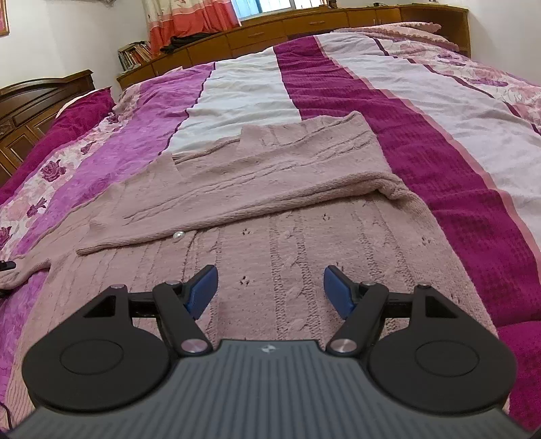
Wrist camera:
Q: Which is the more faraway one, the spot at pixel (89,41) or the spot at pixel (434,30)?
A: The spot at pixel (89,41).
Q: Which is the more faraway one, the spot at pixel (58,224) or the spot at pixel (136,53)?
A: The spot at pixel (136,53).
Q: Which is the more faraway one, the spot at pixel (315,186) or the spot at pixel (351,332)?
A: The spot at pixel (315,186).
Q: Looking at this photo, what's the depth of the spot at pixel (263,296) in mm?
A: Approx. 170 millimetres.
